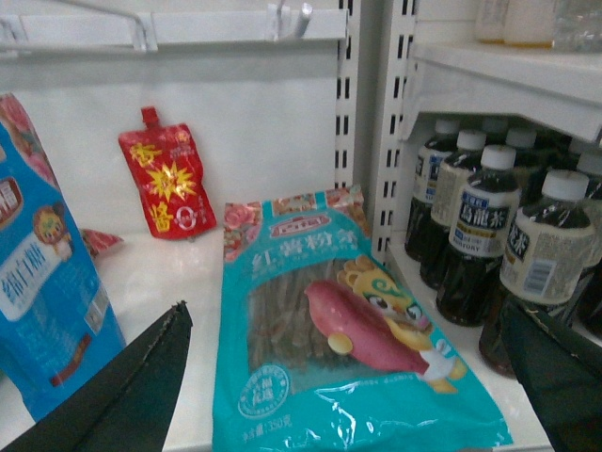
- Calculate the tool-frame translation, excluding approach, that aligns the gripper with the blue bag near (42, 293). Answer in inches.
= left 7.8 / down 3.9
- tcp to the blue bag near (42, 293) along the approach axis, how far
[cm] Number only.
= 13.6
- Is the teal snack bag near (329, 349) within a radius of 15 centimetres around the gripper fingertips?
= Nope
